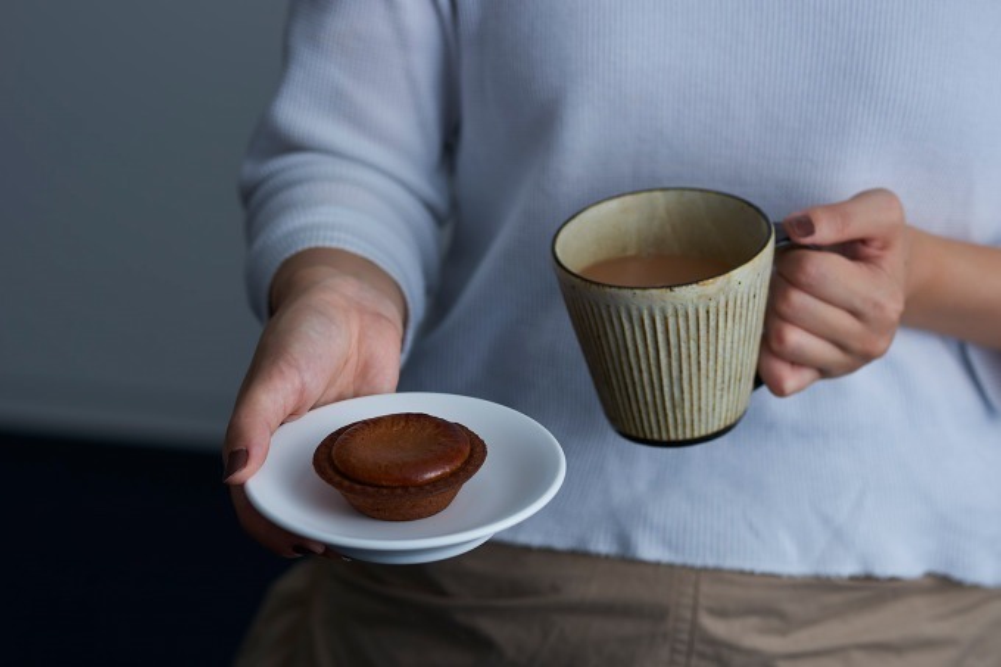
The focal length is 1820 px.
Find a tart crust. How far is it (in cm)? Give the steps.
Pixel: (396, 468)
Edge pixels: (314, 468), (485, 460)
Apparent span = √((485 − 314)² + (468 − 460)²) = 171 px
Real span ≈ 7.2 cm
Distance = focal length × real span / apparent span = 1820 × 7.2 / 171 = 76.6 cm
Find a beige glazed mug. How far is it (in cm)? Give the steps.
Pixel: (667, 306)
Edge pixels: (658, 189), (682, 445)
Apparent span = √((682 − 658)² + (445 − 189)²) = 257 px
Real span ≈ 11.8 cm
Distance = focal length × real span / apparent span = 1820 × 11.8 / 257 = 83.6 cm
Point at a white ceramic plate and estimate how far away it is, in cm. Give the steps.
Pixel: (429, 538)
Edge pixels: (249, 493), (564, 470)
Apparent span = √((564 − 249)² + (493 − 470)²) = 316 px
Real span ≈ 13.4 cm
Distance = focal length × real span / apparent span = 1820 × 13.4 / 316 = 77.2 cm
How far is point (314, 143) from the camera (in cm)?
101.9
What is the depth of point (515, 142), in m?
0.988
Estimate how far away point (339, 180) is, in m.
1.006
